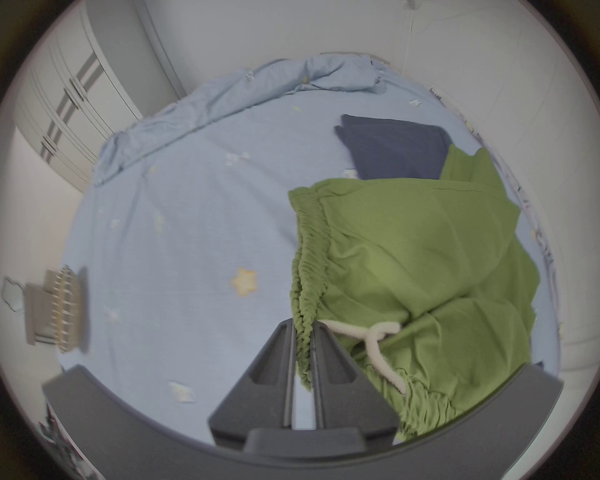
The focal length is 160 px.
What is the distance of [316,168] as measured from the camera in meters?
0.254

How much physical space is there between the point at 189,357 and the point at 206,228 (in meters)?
0.191

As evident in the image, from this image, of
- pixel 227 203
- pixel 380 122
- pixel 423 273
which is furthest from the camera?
pixel 380 122

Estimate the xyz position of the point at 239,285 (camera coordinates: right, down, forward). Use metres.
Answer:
(-0.077, 0.058, 0.196)

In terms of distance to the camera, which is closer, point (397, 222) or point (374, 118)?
point (397, 222)

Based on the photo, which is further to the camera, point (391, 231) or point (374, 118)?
point (374, 118)

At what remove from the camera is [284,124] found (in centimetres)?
32.0

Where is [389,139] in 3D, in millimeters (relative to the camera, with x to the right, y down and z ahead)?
(176, -195, 257)

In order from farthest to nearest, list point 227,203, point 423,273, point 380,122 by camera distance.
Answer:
point 380,122 > point 227,203 > point 423,273

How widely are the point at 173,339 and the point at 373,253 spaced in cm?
29.3

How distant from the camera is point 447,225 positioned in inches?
6.35

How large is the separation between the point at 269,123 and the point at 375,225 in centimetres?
34.2

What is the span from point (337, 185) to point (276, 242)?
0.107 m

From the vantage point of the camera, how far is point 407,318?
0.141 m

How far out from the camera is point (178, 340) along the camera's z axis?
17.3cm

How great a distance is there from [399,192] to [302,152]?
0.599 feet

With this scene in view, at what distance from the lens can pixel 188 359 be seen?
16.2 cm

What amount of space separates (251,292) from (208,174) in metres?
0.247

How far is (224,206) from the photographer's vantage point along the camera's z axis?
245 mm

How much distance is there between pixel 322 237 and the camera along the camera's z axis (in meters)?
0.164

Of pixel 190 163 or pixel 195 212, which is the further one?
pixel 190 163

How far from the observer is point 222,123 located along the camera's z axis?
1.207 feet

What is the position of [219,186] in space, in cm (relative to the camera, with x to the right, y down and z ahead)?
(-14.4, -9.7, 26.5)
